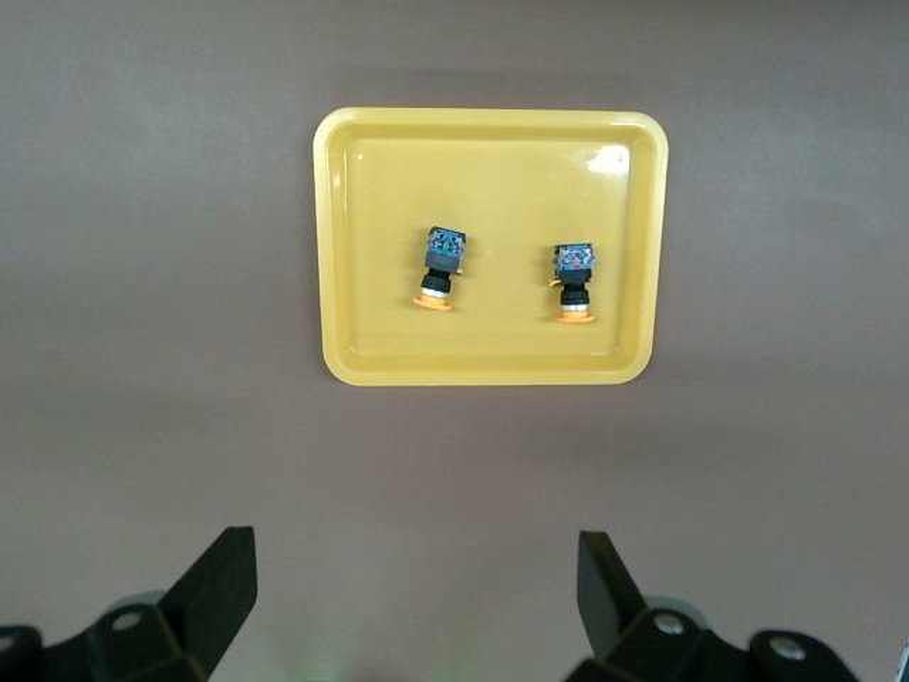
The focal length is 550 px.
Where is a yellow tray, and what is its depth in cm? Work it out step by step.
Location: (499, 171)
Endpoints: (317, 246), (661, 246)
Size in the image = 661 - 317 = 344 px
Real size ≈ 33.6 cm
Depth = focal length * real size / size in the image = 550 * 33.6 / 344 = 53.7 cm
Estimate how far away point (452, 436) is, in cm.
59.9
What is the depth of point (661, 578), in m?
0.649
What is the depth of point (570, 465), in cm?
61.2
